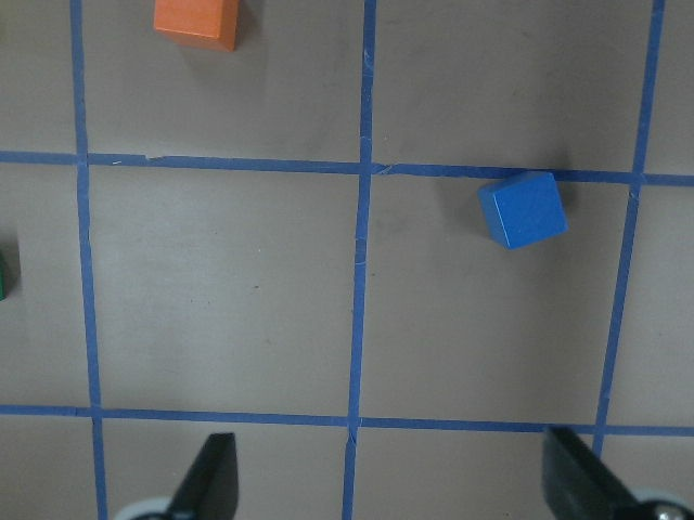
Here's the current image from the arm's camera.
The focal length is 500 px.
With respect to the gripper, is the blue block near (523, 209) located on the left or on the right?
Easy: right.
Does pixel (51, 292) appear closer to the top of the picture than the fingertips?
Yes.
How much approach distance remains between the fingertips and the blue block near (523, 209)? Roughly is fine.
Still 0.24 metres.
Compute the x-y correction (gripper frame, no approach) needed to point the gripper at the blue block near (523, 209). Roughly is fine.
It's 0.12 metres right and 0.07 metres up in the gripper's frame.
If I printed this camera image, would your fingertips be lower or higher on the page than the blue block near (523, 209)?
In the camera image, the fingertips appear lower than the blue block near (523, 209).
